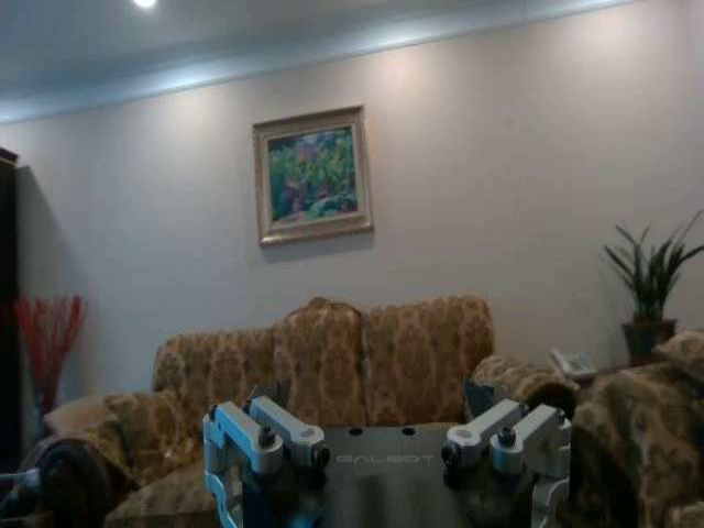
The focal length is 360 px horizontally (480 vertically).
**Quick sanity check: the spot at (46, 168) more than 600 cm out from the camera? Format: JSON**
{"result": false}

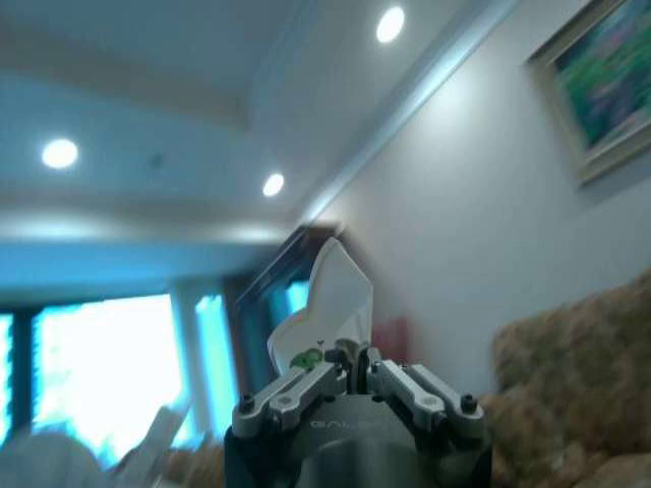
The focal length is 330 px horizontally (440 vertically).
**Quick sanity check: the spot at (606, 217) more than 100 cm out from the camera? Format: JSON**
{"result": true}

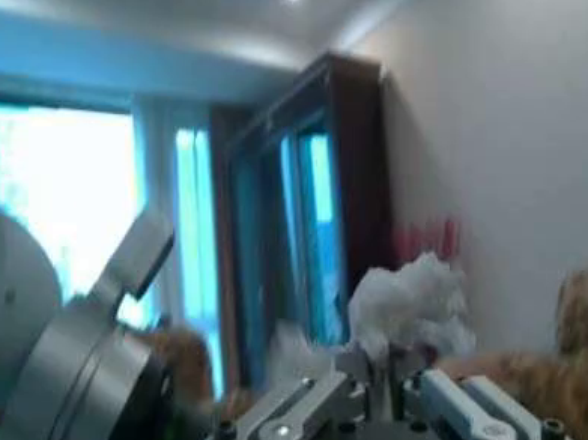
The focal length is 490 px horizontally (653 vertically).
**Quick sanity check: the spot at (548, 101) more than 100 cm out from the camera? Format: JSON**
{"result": true}

